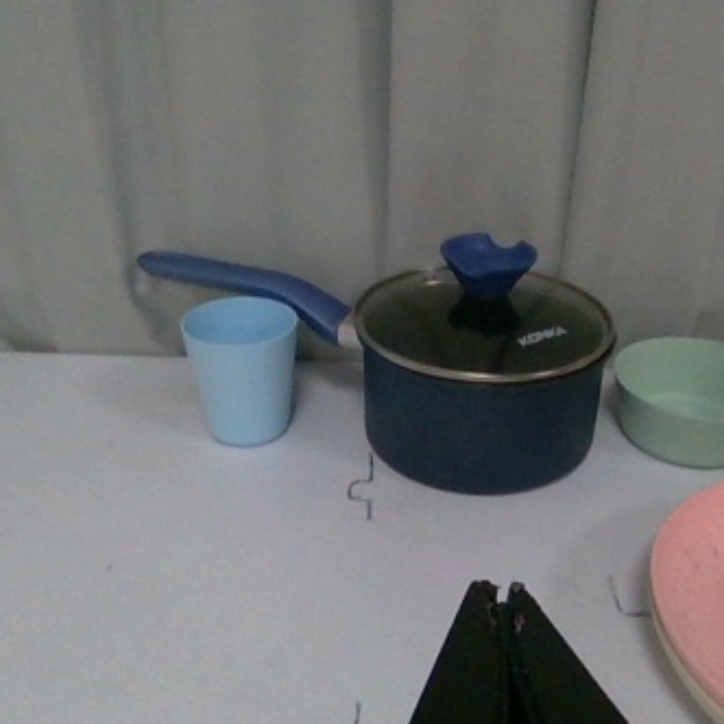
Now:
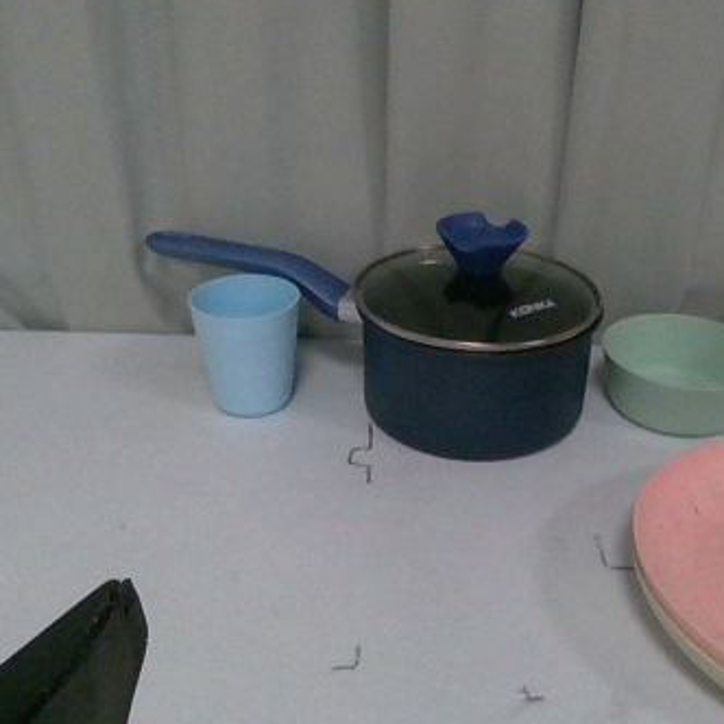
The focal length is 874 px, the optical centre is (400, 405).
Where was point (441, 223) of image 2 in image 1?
[446, 245]
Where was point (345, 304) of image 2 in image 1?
[345, 328]
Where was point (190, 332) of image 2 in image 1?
[183, 355]
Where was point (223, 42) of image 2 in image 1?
[217, 55]
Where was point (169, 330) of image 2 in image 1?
[161, 352]
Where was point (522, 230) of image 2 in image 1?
[531, 253]
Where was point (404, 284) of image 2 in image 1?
[407, 308]
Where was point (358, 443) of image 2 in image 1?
[358, 475]
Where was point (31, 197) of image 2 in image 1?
[17, 215]
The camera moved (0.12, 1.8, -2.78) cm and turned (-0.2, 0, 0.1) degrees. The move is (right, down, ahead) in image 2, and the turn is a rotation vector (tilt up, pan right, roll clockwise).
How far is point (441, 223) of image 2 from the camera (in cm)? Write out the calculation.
Match in image 1: (446, 245)
Lens distortion: small
Corrected for the turn = (446, 245) rotated by (0.2, 0, -0.1) degrees = (446, 242)
Disparity in y = 242 - 223 = 19 px
Pixels from centre = 242 - 405 = -163 px
Depth = (focal length * move down - pixels from centre * move ahead) / disparity = (874 * 1.8 - (-163) * (-2.78)) / 19 = (1573.2 - 453.14) / 19 = 1120.06 / 19 = 59.0 cm
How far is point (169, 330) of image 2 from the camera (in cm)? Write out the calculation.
Match in image 1: (161, 352)
Lens distortion: small
Corrected for the turn = (161, 352) rotated by (0.2, 0, -0.1) degrees = (161, 349)
Disparity in y = 349 - 330 = 19 px
Pixels from centre = 349 - 405 = -56 px
Depth = (focal length * move down - pixels from centre * move ahead) / disparity = (874 * 1.8 - (-56) * (-2.78)) / 19 = (1573.2 - 155.68) / 19 = 1417.52 / 19 = 74.6 cm
